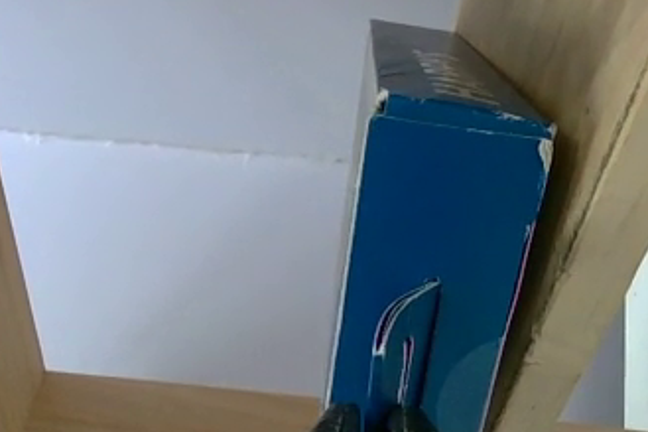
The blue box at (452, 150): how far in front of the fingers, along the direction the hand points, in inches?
0.8 inches
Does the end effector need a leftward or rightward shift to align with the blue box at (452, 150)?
right
